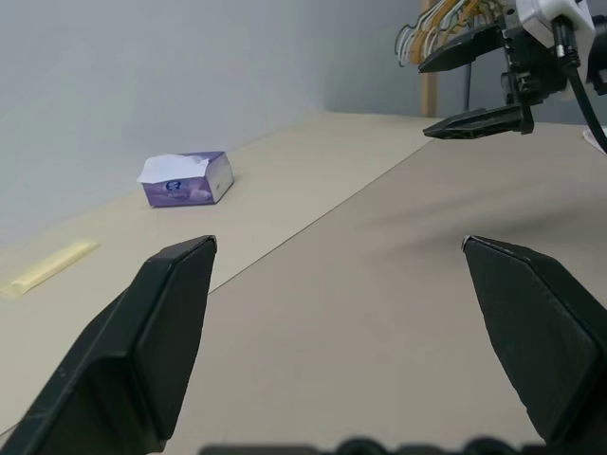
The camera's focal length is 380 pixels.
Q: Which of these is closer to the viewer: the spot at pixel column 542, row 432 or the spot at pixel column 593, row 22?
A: The spot at pixel column 542, row 432.
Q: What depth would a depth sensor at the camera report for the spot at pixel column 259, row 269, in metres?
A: 0.408 m.
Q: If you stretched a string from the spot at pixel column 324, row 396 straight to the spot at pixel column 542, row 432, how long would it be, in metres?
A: 0.203 m.
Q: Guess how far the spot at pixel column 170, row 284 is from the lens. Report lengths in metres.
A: 0.072 m.
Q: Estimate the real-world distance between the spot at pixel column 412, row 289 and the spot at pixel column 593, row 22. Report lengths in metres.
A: 0.244 m.
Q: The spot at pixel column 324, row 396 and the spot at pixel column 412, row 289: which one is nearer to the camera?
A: The spot at pixel column 324, row 396.
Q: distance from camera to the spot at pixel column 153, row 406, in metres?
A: 0.065 m.
